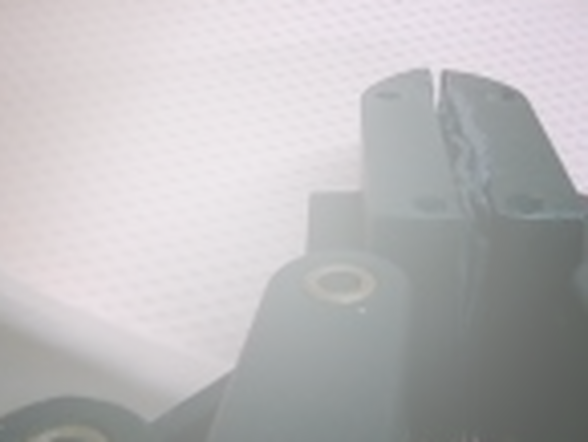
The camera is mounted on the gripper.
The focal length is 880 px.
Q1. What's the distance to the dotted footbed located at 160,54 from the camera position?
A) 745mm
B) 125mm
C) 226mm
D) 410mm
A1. B

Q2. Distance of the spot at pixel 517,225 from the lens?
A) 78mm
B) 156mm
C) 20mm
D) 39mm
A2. A

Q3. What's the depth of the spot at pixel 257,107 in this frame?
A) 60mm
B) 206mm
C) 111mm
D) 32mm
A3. C

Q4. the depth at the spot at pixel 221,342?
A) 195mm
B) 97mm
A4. B

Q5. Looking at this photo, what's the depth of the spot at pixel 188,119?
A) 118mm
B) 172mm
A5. A

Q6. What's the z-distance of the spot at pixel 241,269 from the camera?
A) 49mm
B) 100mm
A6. B

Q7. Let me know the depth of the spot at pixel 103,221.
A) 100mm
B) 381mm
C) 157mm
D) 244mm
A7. A

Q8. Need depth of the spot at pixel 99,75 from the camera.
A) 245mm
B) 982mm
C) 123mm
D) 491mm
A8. C

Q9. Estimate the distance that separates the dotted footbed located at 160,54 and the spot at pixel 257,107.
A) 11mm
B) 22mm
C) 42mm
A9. B

